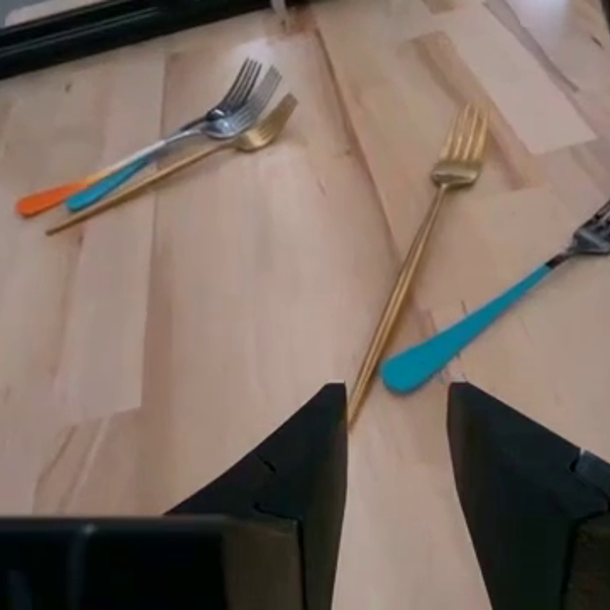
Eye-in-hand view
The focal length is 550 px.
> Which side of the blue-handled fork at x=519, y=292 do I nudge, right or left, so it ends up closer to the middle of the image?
Right.
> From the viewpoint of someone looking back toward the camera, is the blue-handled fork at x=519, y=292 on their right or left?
Left.
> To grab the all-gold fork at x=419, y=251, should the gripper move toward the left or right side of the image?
Right.
